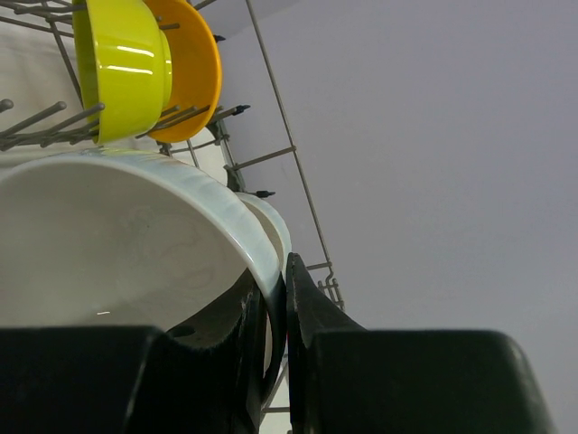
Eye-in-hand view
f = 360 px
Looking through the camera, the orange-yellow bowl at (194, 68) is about 33.7 cm away.
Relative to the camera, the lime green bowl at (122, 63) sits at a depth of 22.6 cm.
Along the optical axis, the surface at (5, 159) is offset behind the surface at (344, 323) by 16.2 cm.
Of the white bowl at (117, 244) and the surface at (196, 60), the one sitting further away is the surface at (196, 60).
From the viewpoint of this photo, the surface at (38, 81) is 28.4 cm away.
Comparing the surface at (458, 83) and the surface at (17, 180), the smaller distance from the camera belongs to the surface at (17, 180).
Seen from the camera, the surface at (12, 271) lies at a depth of 13.5 cm.
